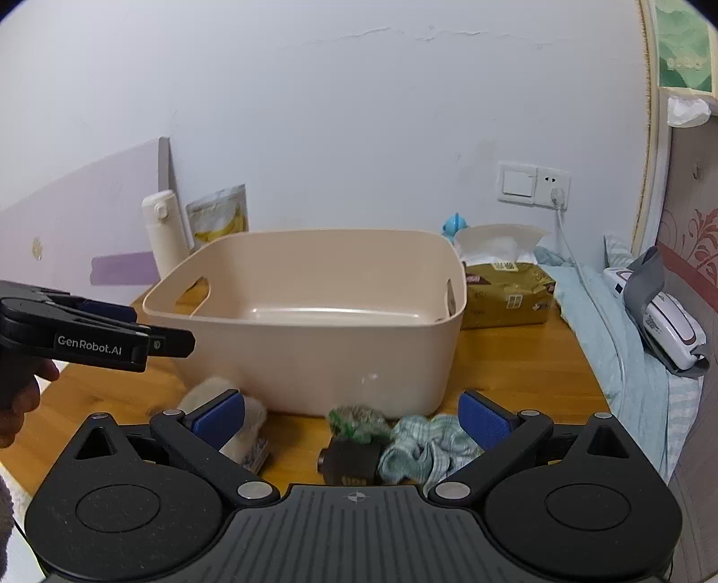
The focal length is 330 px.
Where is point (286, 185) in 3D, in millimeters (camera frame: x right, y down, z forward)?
(-160, -300, 719)

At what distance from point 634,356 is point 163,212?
2.563 feet

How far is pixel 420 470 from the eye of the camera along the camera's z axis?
219 mm

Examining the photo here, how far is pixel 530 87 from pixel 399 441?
0.71 metres

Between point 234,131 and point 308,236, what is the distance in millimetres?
466

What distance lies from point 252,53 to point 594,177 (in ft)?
2.68

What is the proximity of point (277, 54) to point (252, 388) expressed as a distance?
0.69 m

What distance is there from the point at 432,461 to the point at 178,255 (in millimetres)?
517

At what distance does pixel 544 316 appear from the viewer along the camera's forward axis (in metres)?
0.41

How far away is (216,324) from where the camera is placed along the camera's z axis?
9.50 inches

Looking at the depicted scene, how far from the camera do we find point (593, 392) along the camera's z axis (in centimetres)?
30.2

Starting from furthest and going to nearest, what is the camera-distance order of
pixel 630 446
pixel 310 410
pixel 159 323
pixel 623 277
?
pixel 623 277, pixel 310 410, pixel 159 323, pixel 630 446

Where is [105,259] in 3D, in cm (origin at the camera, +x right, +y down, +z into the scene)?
(-75.0, -16.8, 78.9)

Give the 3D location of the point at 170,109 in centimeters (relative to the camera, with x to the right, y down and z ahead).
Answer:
(-46.9, -52.3, 63.3)

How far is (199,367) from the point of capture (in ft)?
0.94

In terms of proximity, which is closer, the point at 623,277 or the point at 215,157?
the point at 623,277

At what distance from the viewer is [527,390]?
321 mm

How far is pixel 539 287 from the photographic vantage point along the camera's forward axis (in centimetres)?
38.6

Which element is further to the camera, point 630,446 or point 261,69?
point 261,69

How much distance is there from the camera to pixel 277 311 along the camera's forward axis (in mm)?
468

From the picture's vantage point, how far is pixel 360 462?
0.23 m

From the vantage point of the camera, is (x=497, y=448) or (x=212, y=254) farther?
(x=212, y=254)

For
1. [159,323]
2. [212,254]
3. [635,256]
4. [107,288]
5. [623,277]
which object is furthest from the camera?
[107,288]
